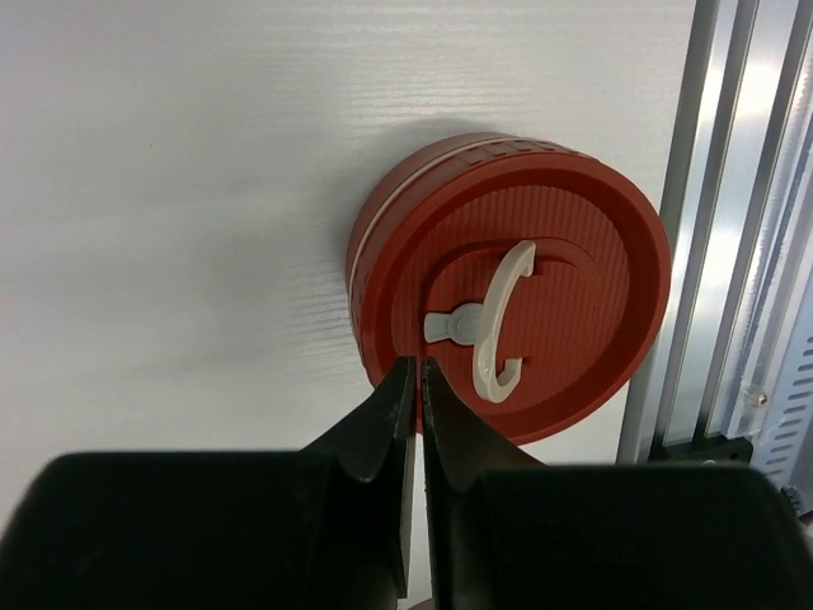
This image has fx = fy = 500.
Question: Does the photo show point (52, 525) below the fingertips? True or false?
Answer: true

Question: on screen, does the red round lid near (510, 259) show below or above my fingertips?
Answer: above

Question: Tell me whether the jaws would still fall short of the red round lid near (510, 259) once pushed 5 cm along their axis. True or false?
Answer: false

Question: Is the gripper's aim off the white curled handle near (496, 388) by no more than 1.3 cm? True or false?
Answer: false

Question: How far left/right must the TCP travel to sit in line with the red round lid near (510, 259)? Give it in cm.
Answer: right: 2.9 cm

